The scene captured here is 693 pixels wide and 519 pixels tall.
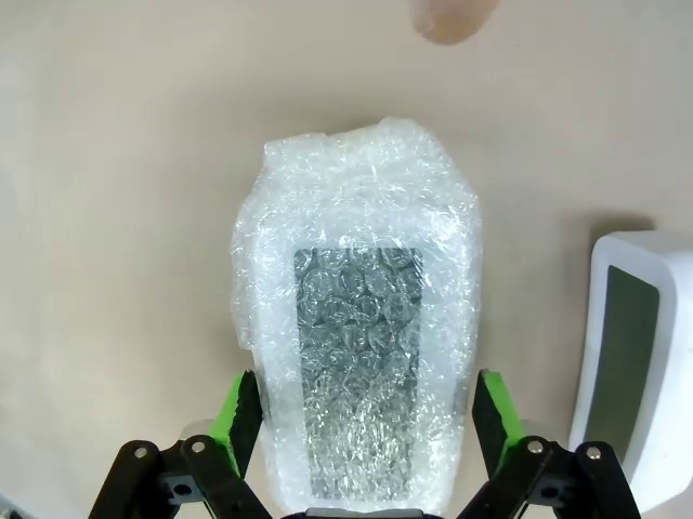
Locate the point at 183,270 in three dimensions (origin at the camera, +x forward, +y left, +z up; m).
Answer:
(0.181, 0.080, -0.001)

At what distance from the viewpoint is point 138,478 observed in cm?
7.8

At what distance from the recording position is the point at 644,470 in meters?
0.12

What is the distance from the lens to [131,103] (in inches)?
6.34

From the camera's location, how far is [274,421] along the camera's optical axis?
0.14 meters

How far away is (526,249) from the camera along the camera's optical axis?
16.6cm

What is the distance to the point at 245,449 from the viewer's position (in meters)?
0.11

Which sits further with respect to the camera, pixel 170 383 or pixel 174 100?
pixel 170 383

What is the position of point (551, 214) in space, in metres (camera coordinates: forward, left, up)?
(0.161, -0.093, 0.025)

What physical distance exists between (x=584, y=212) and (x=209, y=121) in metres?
0.18

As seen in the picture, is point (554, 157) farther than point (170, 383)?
No

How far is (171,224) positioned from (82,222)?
2.32 inches

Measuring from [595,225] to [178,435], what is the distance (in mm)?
256

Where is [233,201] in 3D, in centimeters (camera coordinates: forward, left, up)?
(17.0, 5.1, 3.0)

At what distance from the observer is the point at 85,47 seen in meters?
0.15

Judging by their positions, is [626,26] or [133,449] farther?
[626,26]

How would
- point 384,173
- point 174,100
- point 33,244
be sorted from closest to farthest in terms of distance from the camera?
point 384,173 → point 174,100 → point 33,244

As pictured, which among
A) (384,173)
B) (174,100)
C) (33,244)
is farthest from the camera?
(33,244)

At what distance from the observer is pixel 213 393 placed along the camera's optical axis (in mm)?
197

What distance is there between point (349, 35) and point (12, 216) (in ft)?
0.74

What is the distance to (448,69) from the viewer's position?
0.15 metres

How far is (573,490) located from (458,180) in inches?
3.87

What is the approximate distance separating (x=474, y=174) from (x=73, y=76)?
0.701 feet
